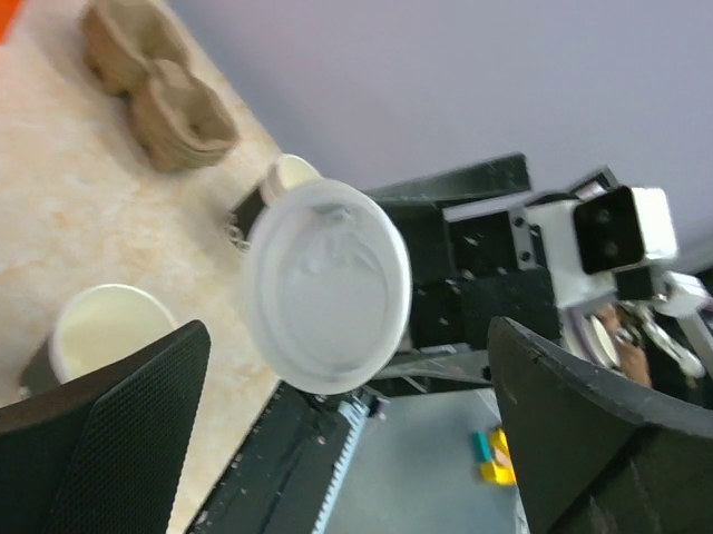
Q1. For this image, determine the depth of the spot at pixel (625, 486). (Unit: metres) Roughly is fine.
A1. I'd say 0.08 m.

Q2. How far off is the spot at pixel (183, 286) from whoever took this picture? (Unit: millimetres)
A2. Around 520 mm.

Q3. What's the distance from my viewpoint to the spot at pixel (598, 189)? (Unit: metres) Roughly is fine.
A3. 0.50 m.

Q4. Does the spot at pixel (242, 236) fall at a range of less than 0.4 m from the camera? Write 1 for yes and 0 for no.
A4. 0

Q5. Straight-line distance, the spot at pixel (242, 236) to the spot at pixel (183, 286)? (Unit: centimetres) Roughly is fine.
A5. Just about 10 cm.

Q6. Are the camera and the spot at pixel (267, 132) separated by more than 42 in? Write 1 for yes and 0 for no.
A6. 0

